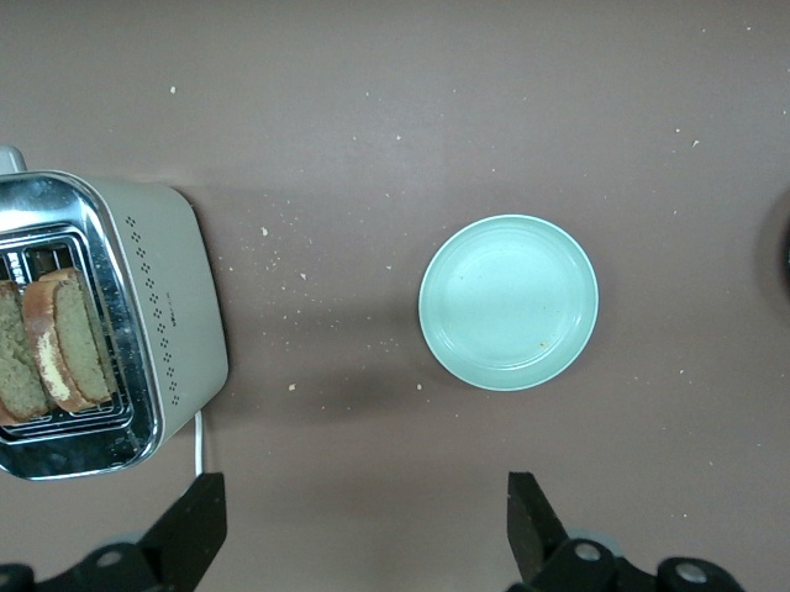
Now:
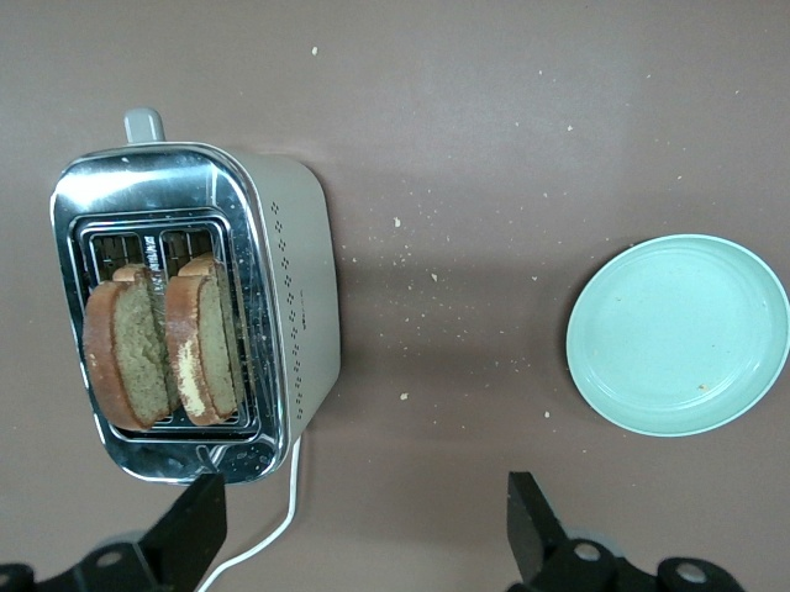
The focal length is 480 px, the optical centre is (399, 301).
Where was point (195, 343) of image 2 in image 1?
[53, 334]
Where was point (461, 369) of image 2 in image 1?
[338, 356]
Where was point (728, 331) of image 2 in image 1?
[554, 293]
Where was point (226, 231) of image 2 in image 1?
[83, 242]
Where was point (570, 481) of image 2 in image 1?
[450, 445]
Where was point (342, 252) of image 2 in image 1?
[219, 263]
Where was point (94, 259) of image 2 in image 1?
out of view
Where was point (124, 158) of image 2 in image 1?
out of view
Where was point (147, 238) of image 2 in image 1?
[10, 255]
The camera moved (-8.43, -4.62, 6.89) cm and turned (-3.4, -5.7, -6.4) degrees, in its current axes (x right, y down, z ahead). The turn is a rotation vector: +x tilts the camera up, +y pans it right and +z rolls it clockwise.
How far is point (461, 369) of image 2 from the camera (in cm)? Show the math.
Same point in image 1: (338, 356)
Lens distortion: small
Corrected for the turn = (338, 356) rotated by (3.4, 5.7, 6.4) degrees = (382, 323)
Disparity in x = 382 − 461 = -79 px
Pixels from centre = 382 − 399 = -17 px
Depth = (focal length × move right − pixels from centre × move ahead) ÷ disparity = (480 × (-8.43) − (-17) × 6.89) ÷ (-79) = (-4046.4 − (-117.13)) ÷ (-79) = -3929.27 ÷ (-79) = 49.7 cm
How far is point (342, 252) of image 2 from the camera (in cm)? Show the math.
Same point in image 1: (219, 263)
Lens distortion: small
Corrected for the turn = (219, 263) rotated by (3.4, 5.7, 6.4) degrees = (277, 219)
Disparity in x = 277 − 342 = -65 px
Pixels from centre = 277 − 399 = -122 px
Depth = (focal length × move right − pixels from centre × move ahead) ÷ disparity = (480 × (-8.43) − (-122) × 6.89) ÷ (-65) = (-4046.4 − (-840.58)) ÷ (-65) = -3205.82 ÷ (-65) = 49.3 cm
